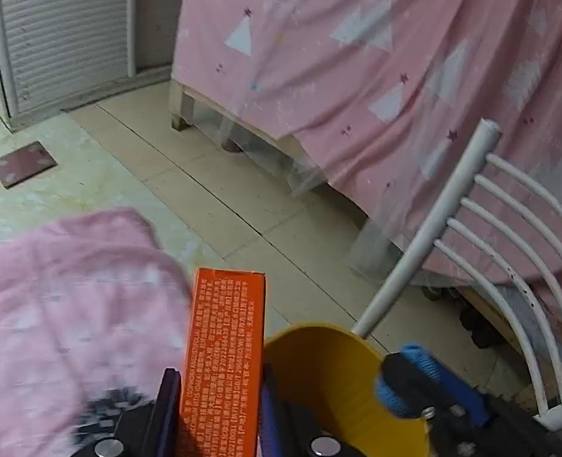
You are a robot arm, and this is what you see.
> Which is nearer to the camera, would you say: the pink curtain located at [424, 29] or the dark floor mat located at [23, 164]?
The pink curtain
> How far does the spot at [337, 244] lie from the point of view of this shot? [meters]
1.435 meters
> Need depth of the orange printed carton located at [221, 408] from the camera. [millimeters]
94 millimeters
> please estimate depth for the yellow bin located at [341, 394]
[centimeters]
41.6 centimeters
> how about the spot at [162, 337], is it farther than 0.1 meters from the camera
Yes
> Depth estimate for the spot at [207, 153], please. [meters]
1.645 meters
